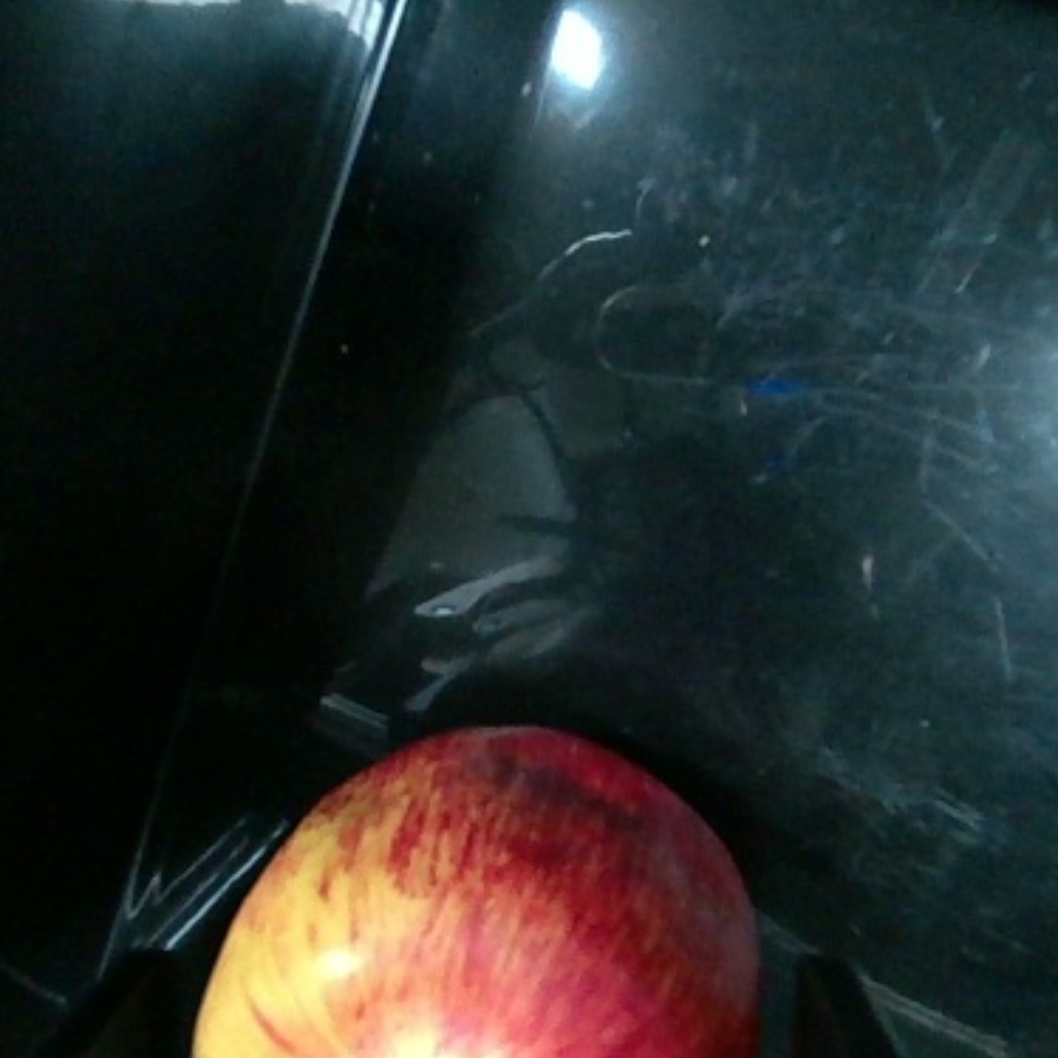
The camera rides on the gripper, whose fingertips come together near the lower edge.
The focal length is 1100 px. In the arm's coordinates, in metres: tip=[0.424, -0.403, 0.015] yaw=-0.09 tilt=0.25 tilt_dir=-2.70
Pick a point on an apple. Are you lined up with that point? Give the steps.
Apple: pixel (479, 1031)
Going straight down, the gripper lands at: (486, 1018)
Error right in the picture ≈ 0.013 m
Error up in the picture ≈ 0.029 m
Picture right, in the arm's axes = (cos(yaw), sin(yaw)) = (cos(-0.09), sin(-0.09)) = (0.996, -0.090)
Picture up, in the arm's axes = (-sin(yaw), cos(yaw)) = (0.090, 0.996)
Move = error right × picture right + error up × picture up = 0.013 × (0.996, -0.090) + 0.029 × (0.090, 0.996) = (0.016, 0.028) m
Target = tip + move = (0.424, -0.403) + (0.016, 0.028) = (0.440, -0.375) m
Distance to move = √(0.016² + 0.028²) = 0.032 m
Lined up (within 0.02 m)? 0.032 ≥ 0.02, so no
